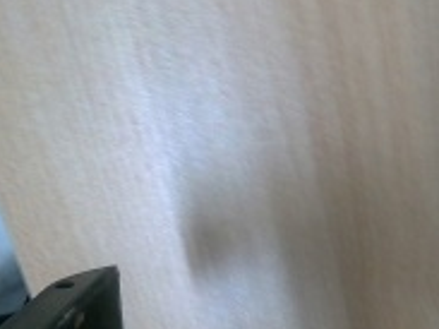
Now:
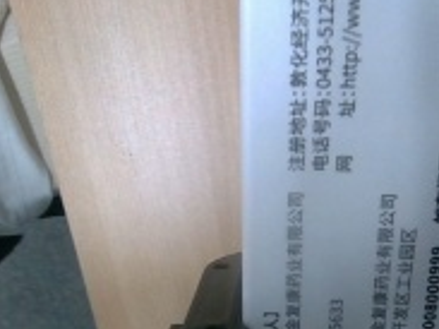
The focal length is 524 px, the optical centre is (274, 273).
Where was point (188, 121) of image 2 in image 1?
[253, 27]
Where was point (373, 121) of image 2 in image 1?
moved
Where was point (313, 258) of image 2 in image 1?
moved
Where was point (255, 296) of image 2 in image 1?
moved
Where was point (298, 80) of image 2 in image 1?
moved
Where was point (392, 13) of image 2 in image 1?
out of view
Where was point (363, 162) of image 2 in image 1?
moved
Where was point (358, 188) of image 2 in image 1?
moved
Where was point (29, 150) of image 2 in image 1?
out of view
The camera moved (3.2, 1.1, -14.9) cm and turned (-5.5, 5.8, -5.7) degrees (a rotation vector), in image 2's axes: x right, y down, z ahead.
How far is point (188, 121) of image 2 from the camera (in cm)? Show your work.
In image 1: (253, 27)
Lens distortion: small
With the camera's turn undone = (253, 27) rotated by (5.5, -5.8, 5.7) degrees = (226, -43)
Parallax in y = -43 - 121 = -164 px
Pixels from centre = -43 - 273 = -316 px
Depth = (focal length × move down - pixels from centre × move ahead) / parallax = (524 × 1.1 - (-316) × (-14.9)) / (-164) = (576.4 - 4708.4) / (-164) = -4132 / (-164) = 25.2 cm
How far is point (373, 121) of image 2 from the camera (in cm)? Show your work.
In image 1: it moved, so can't triangulate
Depth by eye ≈ 6.7 cm
